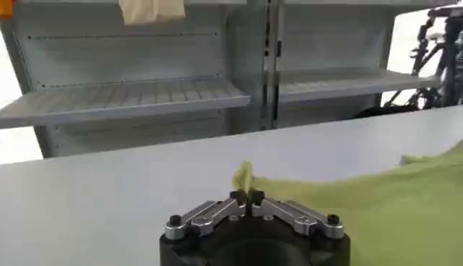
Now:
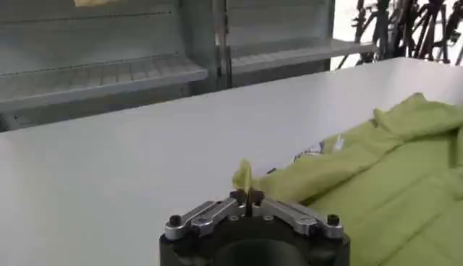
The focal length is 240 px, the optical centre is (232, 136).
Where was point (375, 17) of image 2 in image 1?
[441, 49]
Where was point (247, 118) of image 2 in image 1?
[314, 175]
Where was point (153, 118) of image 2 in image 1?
[192, 162]
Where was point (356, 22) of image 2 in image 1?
[415, 53]
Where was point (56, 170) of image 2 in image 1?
[65, 234]
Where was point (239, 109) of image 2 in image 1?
[300, 160]
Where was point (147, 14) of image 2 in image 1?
[192, 34]
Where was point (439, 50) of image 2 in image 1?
out of view
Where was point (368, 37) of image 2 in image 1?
[430, 70]
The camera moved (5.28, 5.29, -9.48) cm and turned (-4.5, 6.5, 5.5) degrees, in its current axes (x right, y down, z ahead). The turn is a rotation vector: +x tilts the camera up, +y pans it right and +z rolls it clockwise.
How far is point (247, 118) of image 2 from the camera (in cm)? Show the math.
In image 1: (314, 175)
Lens distortion: small
Without the rotation = (314, 175) rotated by (4.5, -6.5, -5.5) degrees = (286, 149)
Parallax in x = 286 − 247 = 39 px
Pixels from centre = 286 − 232 = 54 px
Depth = (focal length × move right − pixels from centre × move ahead) / parallax = (240 × 5.28 − 54 × (-9.48)) / 39 = (1267.2 − (-511.92)) / 39 = 1779.12 / 39 = 45.6 cm
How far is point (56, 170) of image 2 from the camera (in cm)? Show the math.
In image 1: (65, 234)
Lens distortion: small
Without the rotation = (65, 234) rotated by (4.5, -6.5, -5.5) degrees = (38, 238)
Parallax in y = 238 − 170 = 68 px
Pixels from centre = 238 − 136 = 102 px
Depth = (focal length × move down − pixels from centre × move ahead) / parallax = (240 × 5.29 − 102 × (-9.48)) / 68 = (1269.6 − (-966.96)) / 68 = 2236.56 / 68 = 32.9 cm
